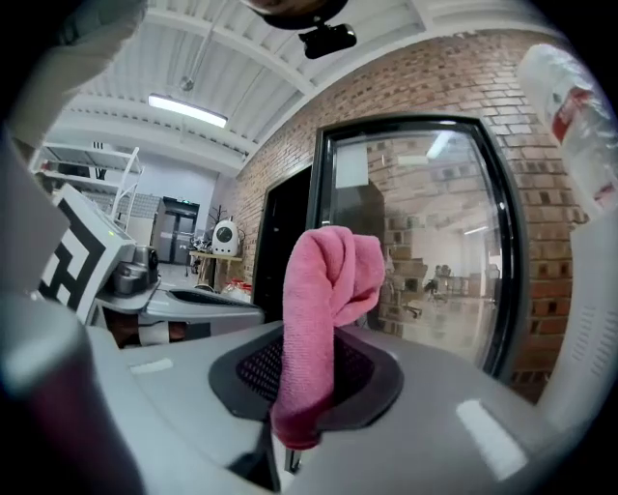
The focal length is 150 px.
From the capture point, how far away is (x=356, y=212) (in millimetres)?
259

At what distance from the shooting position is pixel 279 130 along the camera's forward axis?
6.139 feet

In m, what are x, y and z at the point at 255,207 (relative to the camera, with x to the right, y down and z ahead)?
(-0.696, -0.511, 1.728)

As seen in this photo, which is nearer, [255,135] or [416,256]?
[416,256]

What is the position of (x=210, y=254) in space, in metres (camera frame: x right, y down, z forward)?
(-1.085, 0.070, 1.389)

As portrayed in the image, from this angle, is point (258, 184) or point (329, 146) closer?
point (329, 146)

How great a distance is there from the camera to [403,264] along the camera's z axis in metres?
0.213

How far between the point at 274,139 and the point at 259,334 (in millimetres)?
2553

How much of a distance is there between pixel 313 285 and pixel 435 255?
218 mm

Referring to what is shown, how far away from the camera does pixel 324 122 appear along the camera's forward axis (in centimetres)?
107.1

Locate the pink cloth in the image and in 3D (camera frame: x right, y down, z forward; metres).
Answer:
(327, 281), at (0.011, 0.021, 0.090)

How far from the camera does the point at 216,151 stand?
7.277 feet

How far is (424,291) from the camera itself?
18.8 cm

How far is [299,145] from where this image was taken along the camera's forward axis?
127.9cm

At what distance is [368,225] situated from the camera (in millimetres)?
246

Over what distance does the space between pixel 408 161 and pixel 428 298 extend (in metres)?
0.248

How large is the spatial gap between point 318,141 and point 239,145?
9.262 feet

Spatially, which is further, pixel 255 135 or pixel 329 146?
pixel 255 135
